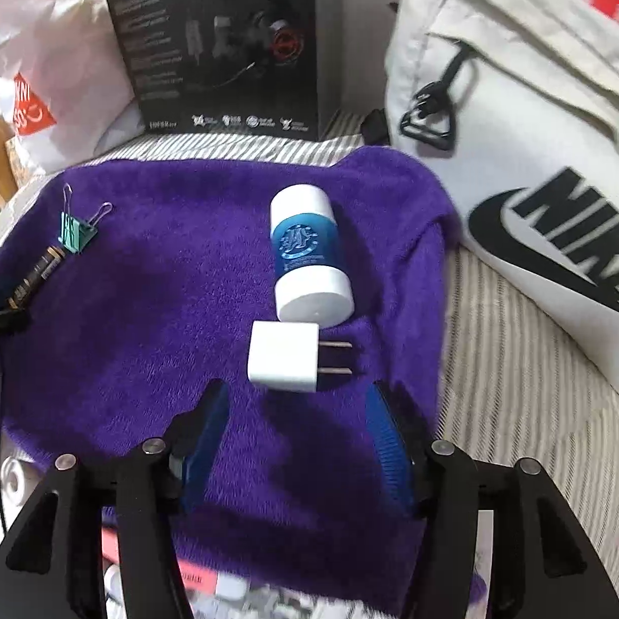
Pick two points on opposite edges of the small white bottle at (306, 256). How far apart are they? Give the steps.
Actual size ≈ 3.3 cm
Edges: (275, 259), (342, 253)
Size in pixels = √((342 - 275)² + (259 - 253)²) = 67 px
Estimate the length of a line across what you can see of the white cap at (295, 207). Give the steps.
Actual size ≈ 3.3 cm
Edges: (270, 213), (328, 200)
Size in pixels = √((328 - 270)² + (213 - 200)²) = 59 px
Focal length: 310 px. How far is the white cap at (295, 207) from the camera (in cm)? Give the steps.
Depth = focal length · actual size / size in pixels = 310 · 3.3 / 59 = 17.3 cm
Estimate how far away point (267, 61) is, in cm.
19.9
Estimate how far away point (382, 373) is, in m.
0.143
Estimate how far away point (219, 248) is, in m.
0.191
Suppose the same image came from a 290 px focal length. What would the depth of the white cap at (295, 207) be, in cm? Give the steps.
Depth = focal length · actual size / size in pixels = 290 · 3.3 / 59 = 16.2 cm
